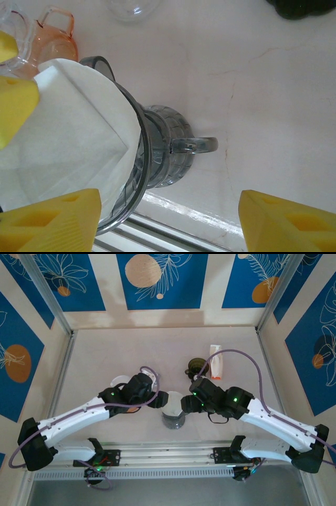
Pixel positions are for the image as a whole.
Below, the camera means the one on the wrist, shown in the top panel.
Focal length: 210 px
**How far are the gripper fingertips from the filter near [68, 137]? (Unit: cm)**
Approximately 7.6 cm

